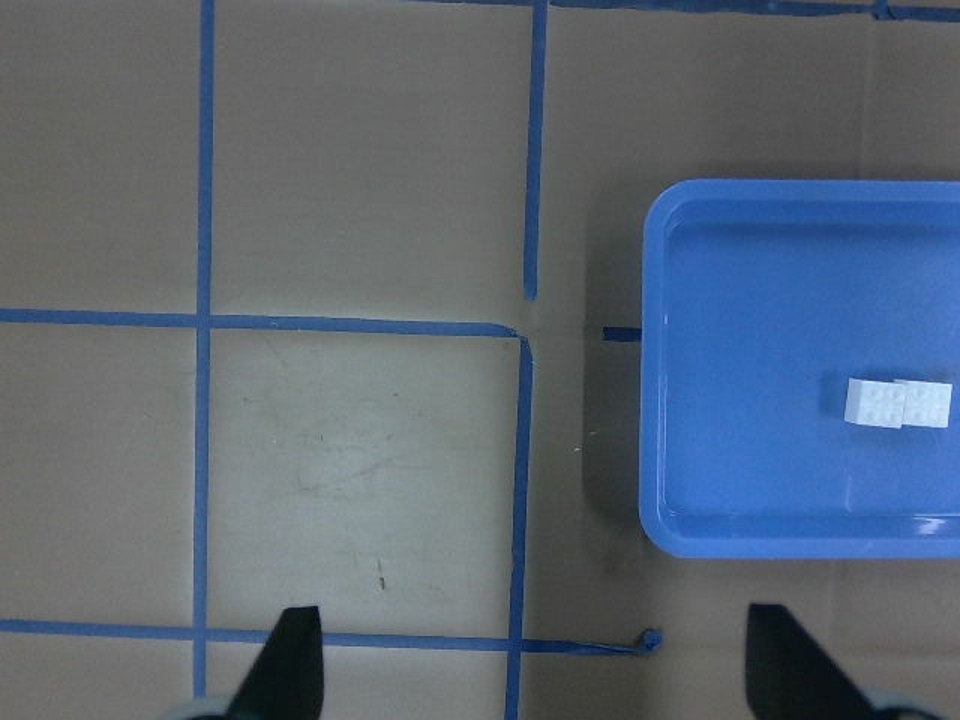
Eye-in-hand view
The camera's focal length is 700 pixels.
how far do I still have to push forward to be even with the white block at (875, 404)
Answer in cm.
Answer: About 34.2 cm.
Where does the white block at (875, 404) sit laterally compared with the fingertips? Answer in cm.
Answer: Approximately 26.6 cm to the right.
